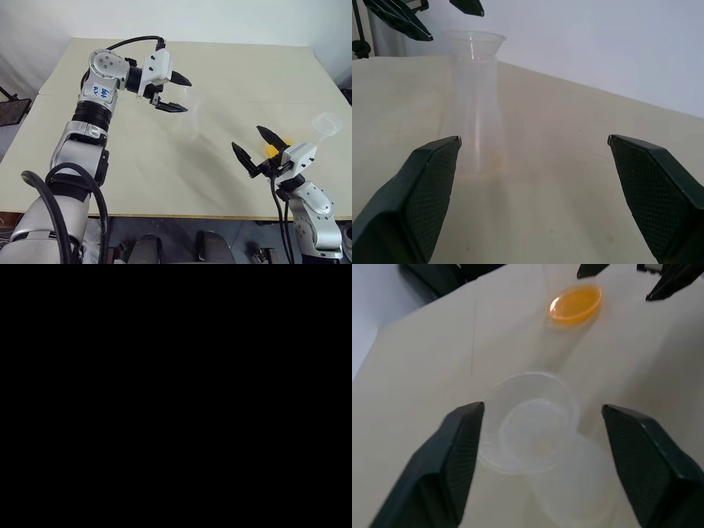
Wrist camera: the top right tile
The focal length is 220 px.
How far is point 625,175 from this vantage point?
0.284ft

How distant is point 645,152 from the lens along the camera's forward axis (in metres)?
0.07

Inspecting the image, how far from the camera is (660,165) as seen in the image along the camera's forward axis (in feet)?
0.22

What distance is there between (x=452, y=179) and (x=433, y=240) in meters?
0.03

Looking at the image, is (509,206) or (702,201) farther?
(509,206)

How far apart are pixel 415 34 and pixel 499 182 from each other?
0.16m

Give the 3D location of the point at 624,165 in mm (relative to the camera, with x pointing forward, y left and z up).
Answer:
(87, -40, -14)

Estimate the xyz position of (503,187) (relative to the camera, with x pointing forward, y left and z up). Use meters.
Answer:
(0.226, 0.022, -0.058)

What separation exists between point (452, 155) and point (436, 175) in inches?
0.76

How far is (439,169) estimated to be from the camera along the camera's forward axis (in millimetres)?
75

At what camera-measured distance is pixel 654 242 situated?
0.225ft

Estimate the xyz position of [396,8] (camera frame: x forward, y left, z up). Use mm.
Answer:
(163, 98, 94)

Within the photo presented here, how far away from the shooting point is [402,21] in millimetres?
163

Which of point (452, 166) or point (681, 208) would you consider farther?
point (452, 166)

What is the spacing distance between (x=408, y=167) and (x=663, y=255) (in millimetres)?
82

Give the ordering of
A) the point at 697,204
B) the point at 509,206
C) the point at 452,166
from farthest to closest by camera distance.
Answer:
the point at 509,206 > the point at 452,166 > the point at 697,204

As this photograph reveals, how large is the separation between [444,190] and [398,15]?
0.501 ft

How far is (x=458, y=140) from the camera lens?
0.327ft

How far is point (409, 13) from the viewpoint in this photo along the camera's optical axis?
166 mm

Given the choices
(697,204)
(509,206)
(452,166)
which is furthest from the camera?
(509,206)

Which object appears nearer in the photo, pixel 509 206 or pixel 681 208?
pixel 681 208

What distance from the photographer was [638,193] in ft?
0.25
